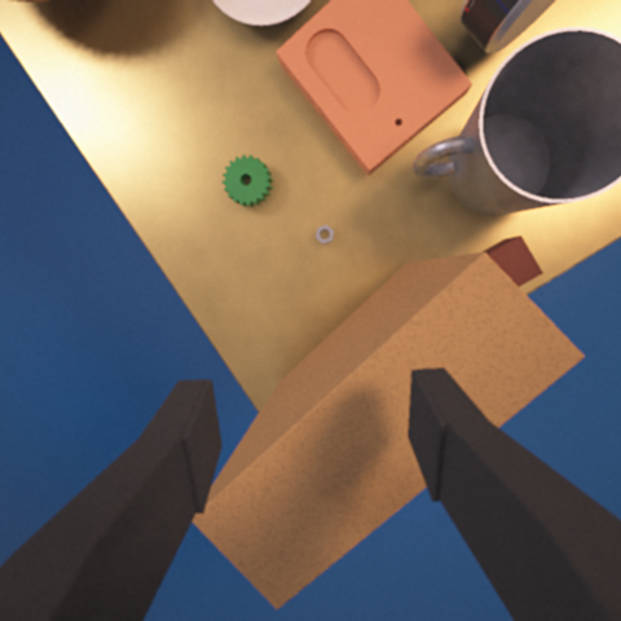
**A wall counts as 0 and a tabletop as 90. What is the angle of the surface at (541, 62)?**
3°

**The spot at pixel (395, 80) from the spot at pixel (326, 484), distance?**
27.4 cm

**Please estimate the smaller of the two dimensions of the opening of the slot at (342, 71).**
3.1 cm

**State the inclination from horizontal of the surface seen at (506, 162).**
0°

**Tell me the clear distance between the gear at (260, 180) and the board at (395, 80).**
5.7 cm

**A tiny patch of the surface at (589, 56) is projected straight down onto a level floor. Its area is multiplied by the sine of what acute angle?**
3°

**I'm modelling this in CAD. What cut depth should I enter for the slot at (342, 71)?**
0.4 cm

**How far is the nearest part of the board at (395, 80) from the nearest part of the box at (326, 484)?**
7.4 cm

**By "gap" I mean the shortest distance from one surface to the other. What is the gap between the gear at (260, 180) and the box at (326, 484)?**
11.4 cm

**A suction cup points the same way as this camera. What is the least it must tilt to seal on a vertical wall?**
82°

